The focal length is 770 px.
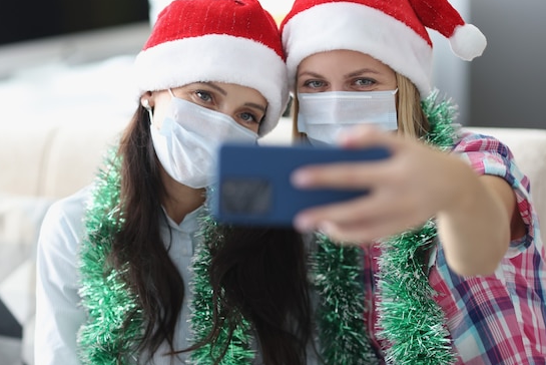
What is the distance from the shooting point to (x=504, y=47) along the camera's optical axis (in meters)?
2.65

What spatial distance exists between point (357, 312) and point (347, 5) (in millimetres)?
487

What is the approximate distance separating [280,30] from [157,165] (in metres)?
0.30

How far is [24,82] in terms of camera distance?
2.66 m

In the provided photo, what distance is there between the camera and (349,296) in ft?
4.11

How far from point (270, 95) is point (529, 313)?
53 centimetres

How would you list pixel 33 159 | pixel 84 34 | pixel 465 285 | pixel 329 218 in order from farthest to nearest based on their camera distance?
pixel 84 34, pixel 33 159, pixel 465 285, pixel 329 218

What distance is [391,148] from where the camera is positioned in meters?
0.67

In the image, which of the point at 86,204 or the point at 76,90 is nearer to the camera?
the point at 86,204

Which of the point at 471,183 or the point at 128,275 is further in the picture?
the point at 128,275

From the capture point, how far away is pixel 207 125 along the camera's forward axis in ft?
3.79

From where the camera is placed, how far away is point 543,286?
4.07 ft

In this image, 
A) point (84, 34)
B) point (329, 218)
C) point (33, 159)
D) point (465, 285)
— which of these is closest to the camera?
point (329, 218)

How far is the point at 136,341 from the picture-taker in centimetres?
122

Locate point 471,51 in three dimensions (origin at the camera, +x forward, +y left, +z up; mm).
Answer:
(1203, -311, 205)

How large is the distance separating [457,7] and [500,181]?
1639 mm

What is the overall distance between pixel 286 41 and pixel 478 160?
38cm

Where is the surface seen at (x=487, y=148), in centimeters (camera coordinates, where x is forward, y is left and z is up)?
(114, -32, 5)

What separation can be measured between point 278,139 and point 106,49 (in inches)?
43.2

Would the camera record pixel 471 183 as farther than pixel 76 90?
No

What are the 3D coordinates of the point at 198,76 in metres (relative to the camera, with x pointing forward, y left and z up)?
(1.16, 0.11, 0.16)

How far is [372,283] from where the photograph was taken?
126 centimetres

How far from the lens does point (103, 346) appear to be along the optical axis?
3.95ft
